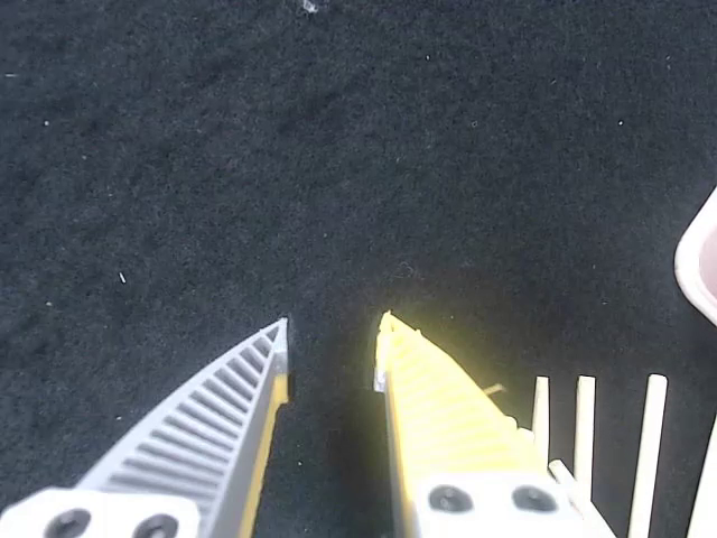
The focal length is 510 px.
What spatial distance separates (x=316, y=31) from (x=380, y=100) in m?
0.034

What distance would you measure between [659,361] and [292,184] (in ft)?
0.484

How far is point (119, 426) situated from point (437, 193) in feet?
0.426

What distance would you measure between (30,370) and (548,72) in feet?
0.685

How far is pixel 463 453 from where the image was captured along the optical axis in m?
0.090

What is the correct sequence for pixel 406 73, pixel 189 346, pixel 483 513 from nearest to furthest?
pixel 483 513
pixel 189 346
pixel 406 73

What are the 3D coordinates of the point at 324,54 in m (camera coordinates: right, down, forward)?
(-0.008, -0.075, 0.185)

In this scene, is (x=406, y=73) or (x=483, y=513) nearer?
(x=483, y=513)

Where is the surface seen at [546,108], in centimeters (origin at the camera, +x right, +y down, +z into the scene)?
(7.7, -5.9, 19.6)

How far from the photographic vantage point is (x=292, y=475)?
162mm

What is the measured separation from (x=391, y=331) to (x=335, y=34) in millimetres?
115

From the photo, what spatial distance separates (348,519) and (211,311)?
0.261 ft

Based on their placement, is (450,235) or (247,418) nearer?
(247,418)

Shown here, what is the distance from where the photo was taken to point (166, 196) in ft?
0.554

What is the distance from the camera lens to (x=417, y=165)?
18.4 centimetres

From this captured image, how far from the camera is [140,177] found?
169 mm

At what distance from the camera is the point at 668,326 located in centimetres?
19.0

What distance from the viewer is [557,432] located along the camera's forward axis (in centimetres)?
17.7

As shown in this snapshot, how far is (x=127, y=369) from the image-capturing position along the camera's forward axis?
0.523ft

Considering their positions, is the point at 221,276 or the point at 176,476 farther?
the point at 221,276

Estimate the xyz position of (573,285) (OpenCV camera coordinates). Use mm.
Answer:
(83, 8, 186)

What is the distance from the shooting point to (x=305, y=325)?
6.68 inches

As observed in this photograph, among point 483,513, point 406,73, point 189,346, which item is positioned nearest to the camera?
point 483,513
